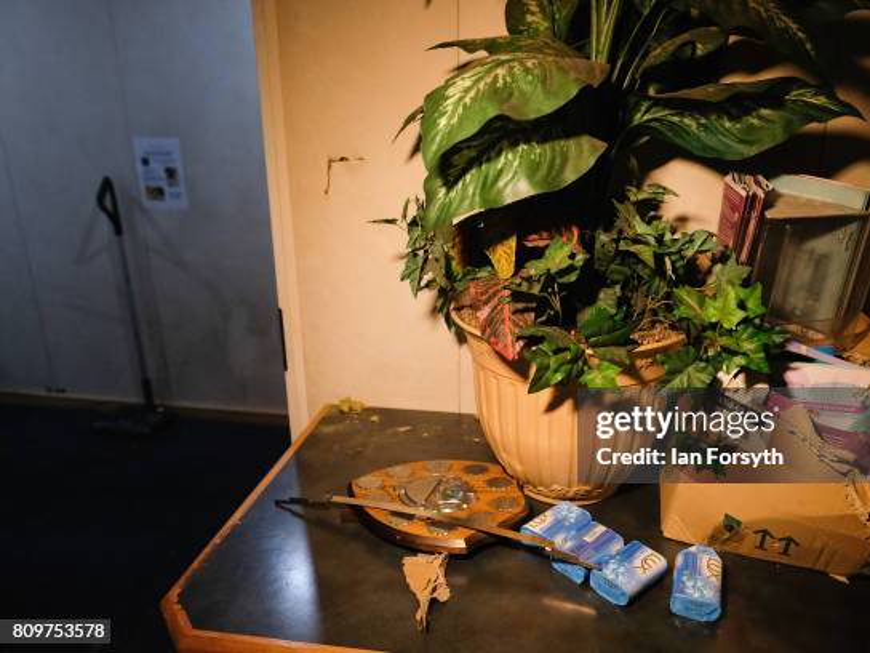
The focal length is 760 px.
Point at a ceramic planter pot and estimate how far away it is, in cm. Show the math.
Position in the image: (544, 423)
Edges: (453, 319), (619, 479)
Size in the image = √((619 − 453)² + (479 − 319)²) = 231 px
Actual size ≈ 36.6 cm
Depth = focal length × actual size / size in the image = 760 × 36.6 / 231 = 120.4 cm
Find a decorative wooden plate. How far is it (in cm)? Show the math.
Position in the image: (443, 498)
Edges: (351, 495), (525, 501)
Size in the image = √((525 − 351)² + (501 − 495)²) = 174 px
Actual size ≈ 28.5 cm
Depth = focal length × actual size / size in the image = 760 × 28.5 / 174 = 124.5 cm
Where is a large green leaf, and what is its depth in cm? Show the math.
Position in the image: (736, 116)
Edges: (632, 125), (853, 106)
Size in the image = √((853 − 632)² + (125 − 106)²) = 222 px
Actual size ≈ 32.5 cm
Depth = focal length × actual size / size in the image = 760 × 32.5 / 222 = 111.3 cm
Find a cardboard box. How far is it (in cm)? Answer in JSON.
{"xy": [784, 508], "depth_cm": 111.9}
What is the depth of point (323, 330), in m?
1.606
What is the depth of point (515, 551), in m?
1.185
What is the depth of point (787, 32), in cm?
102.9
